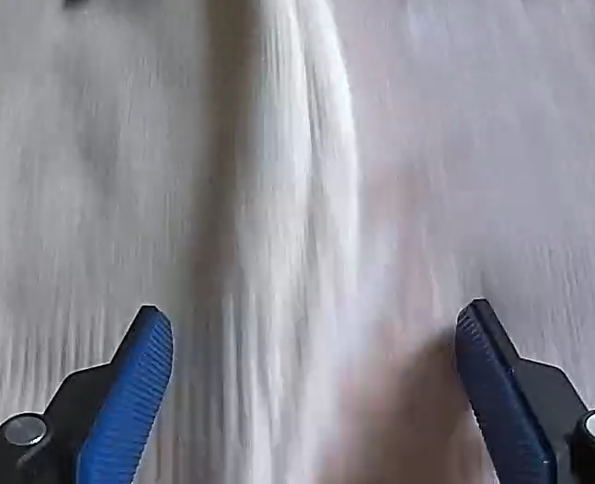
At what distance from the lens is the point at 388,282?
0.133 meters

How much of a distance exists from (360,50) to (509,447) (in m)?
0.118

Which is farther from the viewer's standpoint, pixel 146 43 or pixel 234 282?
pixel 146 43

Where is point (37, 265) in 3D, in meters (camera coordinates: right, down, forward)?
(-0.086, 0.009, 0.175)

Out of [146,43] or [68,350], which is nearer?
[68,350]

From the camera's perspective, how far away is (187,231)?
0.521ft

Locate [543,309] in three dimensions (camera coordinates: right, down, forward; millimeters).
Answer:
(54, 16, 117)

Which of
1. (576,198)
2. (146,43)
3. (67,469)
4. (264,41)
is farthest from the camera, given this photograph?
(146,43)

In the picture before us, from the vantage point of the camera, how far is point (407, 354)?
12.5 centimetres

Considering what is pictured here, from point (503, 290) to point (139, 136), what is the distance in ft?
0.400

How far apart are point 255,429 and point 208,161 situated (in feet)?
0.254

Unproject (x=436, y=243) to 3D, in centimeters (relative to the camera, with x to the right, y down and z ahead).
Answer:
(3.2, 0.1, 13.1)

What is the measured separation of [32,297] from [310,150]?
10.1 cm

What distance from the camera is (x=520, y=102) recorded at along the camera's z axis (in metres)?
0.135

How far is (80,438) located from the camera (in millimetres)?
79

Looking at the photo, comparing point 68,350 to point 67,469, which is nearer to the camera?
point 67,469

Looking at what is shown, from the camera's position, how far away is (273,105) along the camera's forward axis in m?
0.158

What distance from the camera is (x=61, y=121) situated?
7.65 inches

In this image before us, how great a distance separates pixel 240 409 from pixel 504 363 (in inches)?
2.57

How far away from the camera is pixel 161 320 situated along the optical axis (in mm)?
121

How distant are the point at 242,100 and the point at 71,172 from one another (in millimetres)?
68

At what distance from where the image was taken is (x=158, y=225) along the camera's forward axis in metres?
0.163

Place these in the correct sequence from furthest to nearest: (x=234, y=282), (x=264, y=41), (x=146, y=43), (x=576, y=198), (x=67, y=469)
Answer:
(x=146, y=43), (x=264, y=41), (x=234, y=282), (x=576, y=198), (x=67, y=469)
